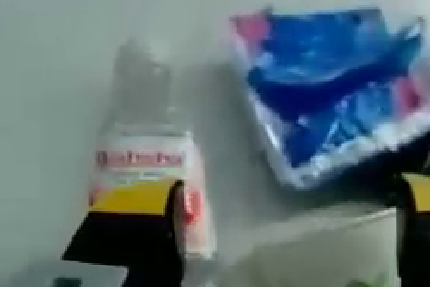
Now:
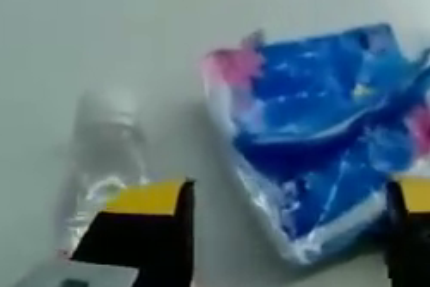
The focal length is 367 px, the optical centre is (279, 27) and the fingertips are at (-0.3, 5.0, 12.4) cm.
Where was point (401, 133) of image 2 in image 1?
[385, 94]
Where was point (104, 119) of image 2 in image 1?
[141, 57]
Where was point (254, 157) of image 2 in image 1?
[265, 93]
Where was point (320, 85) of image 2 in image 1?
[319, 47]
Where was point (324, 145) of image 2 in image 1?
[321, 90]
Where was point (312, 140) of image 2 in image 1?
[310, 84]
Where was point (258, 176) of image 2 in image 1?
[267, 112]
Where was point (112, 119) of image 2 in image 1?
[148, 58]
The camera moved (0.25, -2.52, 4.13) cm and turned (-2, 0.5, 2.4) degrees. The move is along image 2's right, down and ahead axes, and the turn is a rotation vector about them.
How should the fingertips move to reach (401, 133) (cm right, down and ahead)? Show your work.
Same point in image 1: (385, 94)
Lens distortion: noticeable, but triangulation still works here
With the camera's turn undone = (385, 94) rotated by (2, -0.5, -2.4) degrees = (383, 76)
Shift in y = 76 − 133 = -57 px
Pixels from centre = 76 − 27 = 49 px
Depth = (focal length × move down − pixels from centre × move ahead) ÷ shift = (367 × (-2.52) − 49 × 4.13) ÷ (-57) = (-924.84 − 202.37) ÷ (-57) = -1127.21 ÷ (-57) = 19.8 cm
Right of the camera ≈ 7.1 cm
Down from the camera ≈ 6.1 cm
Offset = (right, down, depth) − fingertips = (7.1, 6.1, 19.8) − (-0.3, 5.0, 12.4) = (7.4, 1.1, 7.4) cm
Between the fingers? no
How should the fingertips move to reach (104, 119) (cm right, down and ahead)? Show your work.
Same point in image 1: (141, 57)
Lens distortion: too large to triangulate
Estimated depth ≈ 13.7 cm
Right of the camera ≈ -7.3 cm
Down from the camera ≈ 3.8 cm
Offset = (right, down, depth) − fingertips = (-7.3, 3.8, 13.7) − (-0.3, 5.0, 12.4) = (-7.0, -1.2, 1.3) cm
Between the fingers? no
